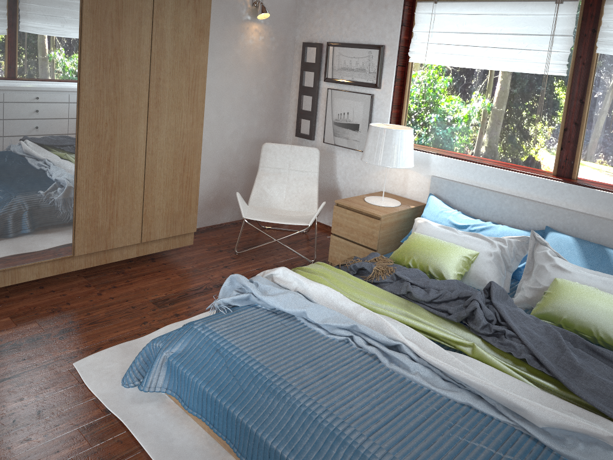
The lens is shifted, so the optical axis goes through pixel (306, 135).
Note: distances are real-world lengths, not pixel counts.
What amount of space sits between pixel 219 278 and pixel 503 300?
6.14 ft

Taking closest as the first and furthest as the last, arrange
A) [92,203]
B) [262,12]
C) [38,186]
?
1. [38,186]
2. [92,203]
3. [262,12]

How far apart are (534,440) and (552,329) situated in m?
0.62

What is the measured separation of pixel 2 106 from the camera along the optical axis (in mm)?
2762

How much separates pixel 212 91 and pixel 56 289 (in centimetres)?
194

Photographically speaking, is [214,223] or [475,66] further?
[214,223]

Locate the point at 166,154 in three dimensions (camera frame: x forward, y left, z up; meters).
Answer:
(3.52, 0.94, -0.13)

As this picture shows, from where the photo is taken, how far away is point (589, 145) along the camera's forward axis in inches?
134

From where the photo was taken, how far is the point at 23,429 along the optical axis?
6.73 ft

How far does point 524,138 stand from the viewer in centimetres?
370

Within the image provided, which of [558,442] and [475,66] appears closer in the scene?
[558,442]

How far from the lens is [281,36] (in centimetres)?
489

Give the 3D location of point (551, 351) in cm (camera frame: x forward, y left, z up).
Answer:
(216, -101, -89)

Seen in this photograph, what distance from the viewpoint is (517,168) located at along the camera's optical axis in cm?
368

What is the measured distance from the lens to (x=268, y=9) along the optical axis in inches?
186

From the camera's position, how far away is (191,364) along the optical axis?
7.21 ft

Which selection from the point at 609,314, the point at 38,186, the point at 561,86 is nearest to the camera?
the point at 609,314

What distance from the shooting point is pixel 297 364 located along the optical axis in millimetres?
2139

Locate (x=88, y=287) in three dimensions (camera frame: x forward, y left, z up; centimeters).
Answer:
(328, 137, -95)

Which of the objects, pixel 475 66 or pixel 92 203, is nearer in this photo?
pixel 92 203

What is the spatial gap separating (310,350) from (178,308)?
1.18 meters

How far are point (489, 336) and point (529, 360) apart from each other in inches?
7.7

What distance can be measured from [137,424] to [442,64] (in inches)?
124
